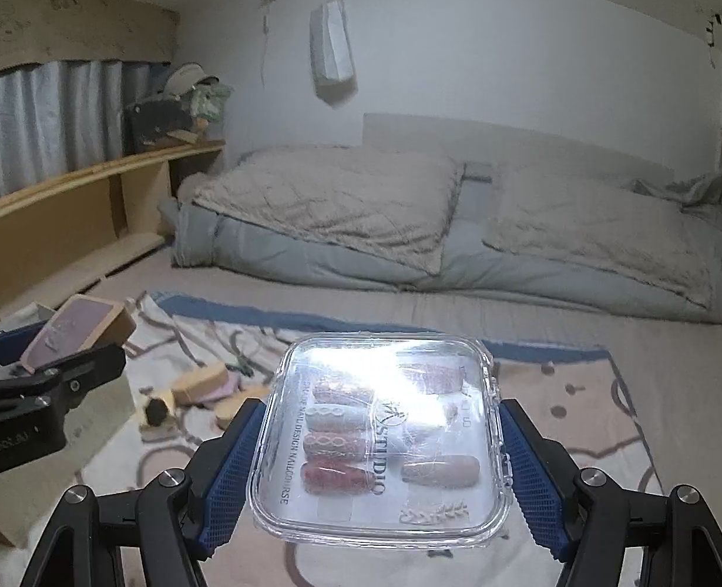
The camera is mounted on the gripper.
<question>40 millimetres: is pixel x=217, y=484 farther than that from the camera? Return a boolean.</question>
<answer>true</answer>
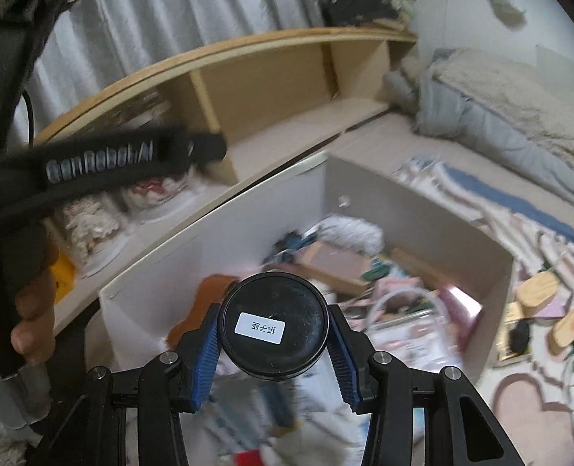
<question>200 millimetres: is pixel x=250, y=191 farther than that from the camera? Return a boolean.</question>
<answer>true</answer>
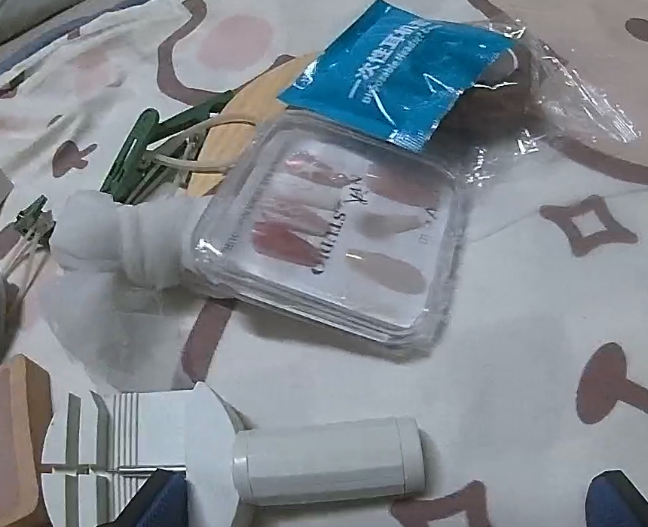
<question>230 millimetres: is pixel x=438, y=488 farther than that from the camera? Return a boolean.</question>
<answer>false</answer>
